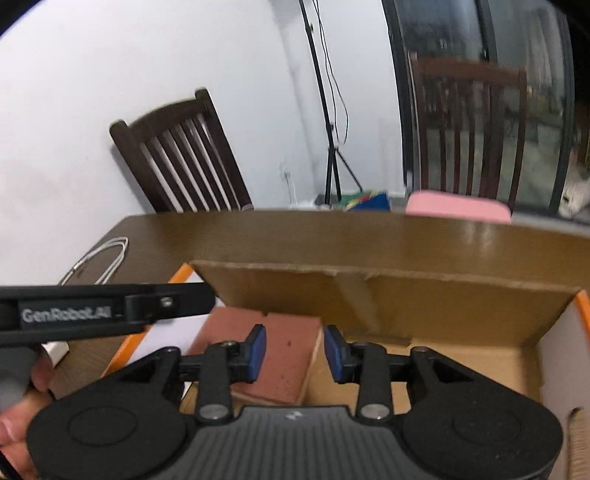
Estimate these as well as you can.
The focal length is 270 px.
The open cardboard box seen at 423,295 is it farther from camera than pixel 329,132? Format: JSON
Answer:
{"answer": false}
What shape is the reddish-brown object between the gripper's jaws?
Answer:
It is a rectangular block with flat faces.
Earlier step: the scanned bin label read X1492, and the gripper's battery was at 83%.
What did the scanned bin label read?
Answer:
X1492
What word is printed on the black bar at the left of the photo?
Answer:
GenRobotics
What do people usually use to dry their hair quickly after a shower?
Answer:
a hair dryer
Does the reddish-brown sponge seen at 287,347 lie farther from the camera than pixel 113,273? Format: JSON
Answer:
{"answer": false}
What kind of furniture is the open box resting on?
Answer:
a brown wooden table
